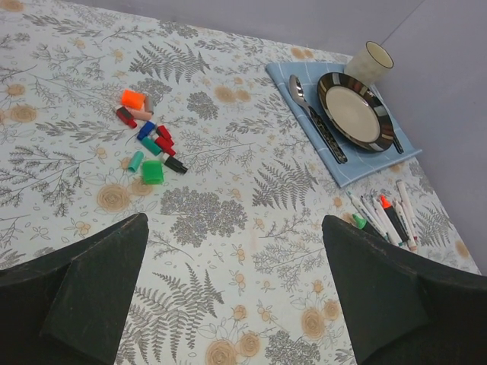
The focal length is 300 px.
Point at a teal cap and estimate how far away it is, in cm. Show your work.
Position in the image: (134, 163)
Opposite edges: (130, 171), (140, 151)
Span in the image = √((140 - 130)² + (171 - 151)²) = 22 px
Actual span ≈ 3.1 cm
Distance = focal length · actual span / span in the image = 300 · 3.1 / 22 = 42.3 cm
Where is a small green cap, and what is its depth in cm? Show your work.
Position in the image: (153, 175)
Opposite edges: (152, 160), (152, 184)
Span in the image = 184 - 160 = 24 px
Actual span ≈ 3.3 cm
Distance = focal length · actual span / span in the image = 300 · 3.3 / 24 = 41.2 cm
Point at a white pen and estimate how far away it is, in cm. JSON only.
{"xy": [355, 201], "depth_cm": 57.8}
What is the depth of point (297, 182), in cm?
53.5
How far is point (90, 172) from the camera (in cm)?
38.5
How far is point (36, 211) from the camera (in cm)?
33.9
